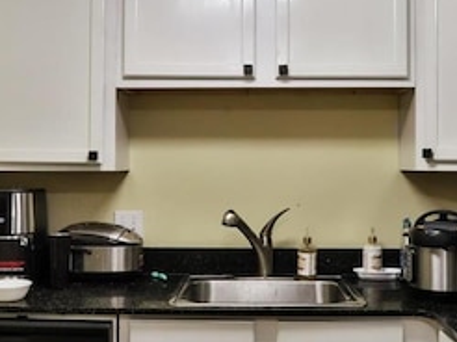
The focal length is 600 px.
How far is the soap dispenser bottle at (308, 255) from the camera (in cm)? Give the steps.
Opposite edges: (307, 232), (306, 278)
Physical size ≈ 18.8 cm
Size in pixels = sqrt((307 - 306)^2 + (278 - 232)^2) = 46 px
Depth = focal length * physical size / size in pixels = 600 * 18.8 / 46 = 245.2 cm
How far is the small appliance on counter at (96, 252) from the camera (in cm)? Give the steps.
Opposite edges: (49, 253), (144, 247)
Physical size ≈ 36.3 cm
Size in pixels = sqrt((144 - 49)^2 + (253 - 247)^2) = 95 px
Depth = focal length * physical size / size in pixels = 600 * 36.3 / 95 = 229.3 cm
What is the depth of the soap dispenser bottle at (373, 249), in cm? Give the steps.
Opposite edges: (372, 227), (372, 270)
Physical size ≈ 17.2 cm
Size in pixels = 270 - 227 = 43 px
Depth = focal length * physical size / size in pixels = 600 * 17.2 / 43 = 240.0 cm
